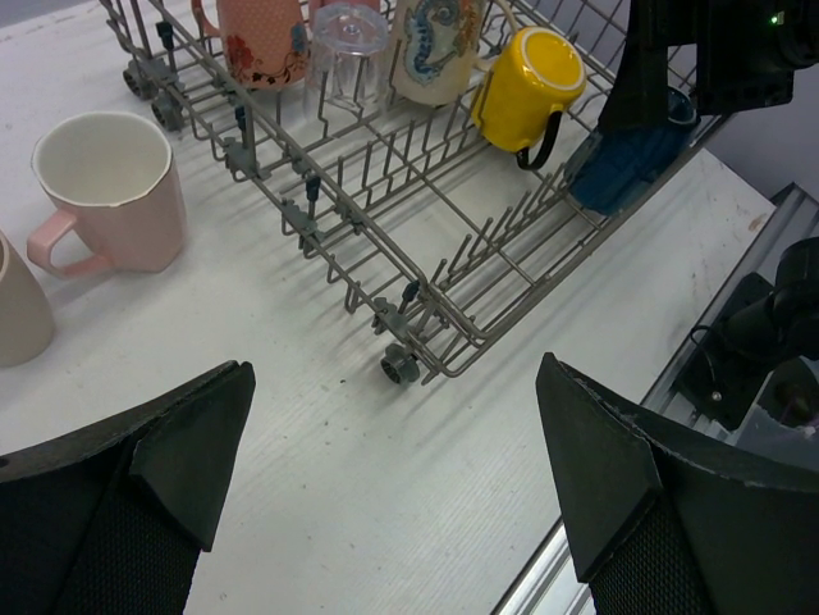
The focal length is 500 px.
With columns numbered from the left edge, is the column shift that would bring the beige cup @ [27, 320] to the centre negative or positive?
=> Positive
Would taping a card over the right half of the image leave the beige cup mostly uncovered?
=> Yes
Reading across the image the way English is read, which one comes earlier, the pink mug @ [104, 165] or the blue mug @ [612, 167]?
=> The pink mug
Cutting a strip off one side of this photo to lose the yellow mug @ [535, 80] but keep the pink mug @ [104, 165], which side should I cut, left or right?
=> Right
